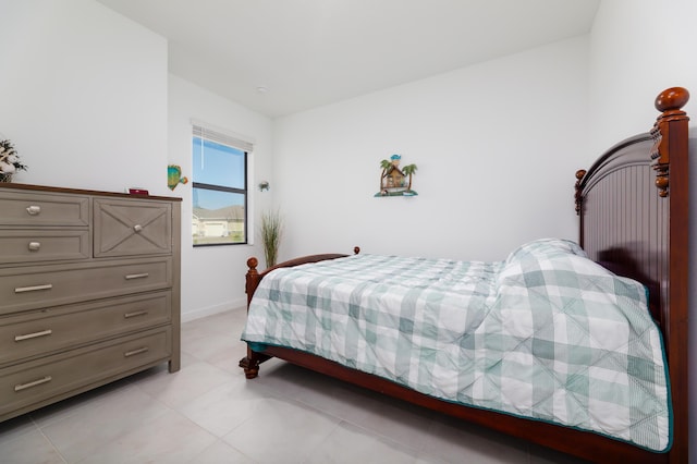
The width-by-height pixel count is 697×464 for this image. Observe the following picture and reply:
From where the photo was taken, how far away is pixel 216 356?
2.40 m

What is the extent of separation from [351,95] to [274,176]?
64.3 inches

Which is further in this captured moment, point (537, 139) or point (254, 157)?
point (254, 157)

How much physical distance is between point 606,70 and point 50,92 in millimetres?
3891

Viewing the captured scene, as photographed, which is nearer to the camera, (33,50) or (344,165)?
(33,50)

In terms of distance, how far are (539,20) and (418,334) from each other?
267cm

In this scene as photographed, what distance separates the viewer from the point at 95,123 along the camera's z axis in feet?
7.16

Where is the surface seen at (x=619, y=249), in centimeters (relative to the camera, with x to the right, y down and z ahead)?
(140, 9, 148)

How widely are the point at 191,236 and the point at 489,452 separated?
331 centimetres

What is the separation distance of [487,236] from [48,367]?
3.41 meters

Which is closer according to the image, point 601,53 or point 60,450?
point 60,450

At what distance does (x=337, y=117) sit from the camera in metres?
3.86

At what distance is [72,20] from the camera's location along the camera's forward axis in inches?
81.1

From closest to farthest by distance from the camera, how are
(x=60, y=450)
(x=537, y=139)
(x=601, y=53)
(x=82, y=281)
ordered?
(x=60, y=450)
(x=82, y=281)
(x=601, y=53)
(x=537, y=139)

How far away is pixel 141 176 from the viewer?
7.98 ft

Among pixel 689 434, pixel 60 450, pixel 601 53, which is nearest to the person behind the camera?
pixel 689 434

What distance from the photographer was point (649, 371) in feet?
3.28

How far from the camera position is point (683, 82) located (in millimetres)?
1131

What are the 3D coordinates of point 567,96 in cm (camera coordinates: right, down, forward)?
(197, -122, 258)

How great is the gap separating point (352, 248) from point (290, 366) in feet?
5.96

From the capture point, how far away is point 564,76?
2584mm

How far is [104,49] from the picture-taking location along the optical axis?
2.21m

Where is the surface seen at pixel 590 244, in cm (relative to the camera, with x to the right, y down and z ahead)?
(176, 9, 208)
